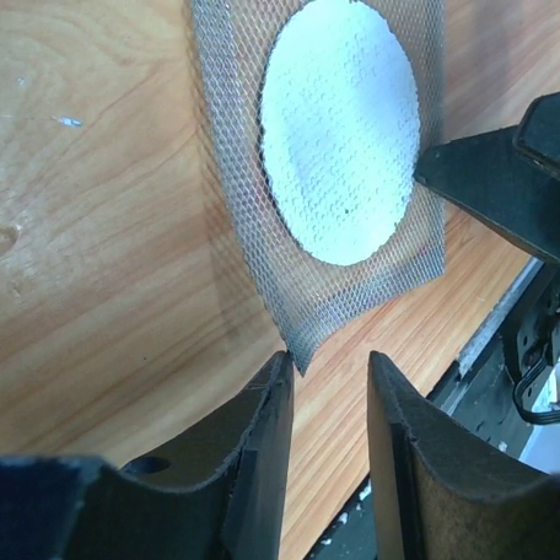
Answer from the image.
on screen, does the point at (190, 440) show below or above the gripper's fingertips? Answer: below
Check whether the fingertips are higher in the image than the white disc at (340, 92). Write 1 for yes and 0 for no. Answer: 0
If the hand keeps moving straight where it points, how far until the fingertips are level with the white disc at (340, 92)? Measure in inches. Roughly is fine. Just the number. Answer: 3
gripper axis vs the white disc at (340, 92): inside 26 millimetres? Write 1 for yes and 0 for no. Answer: 0
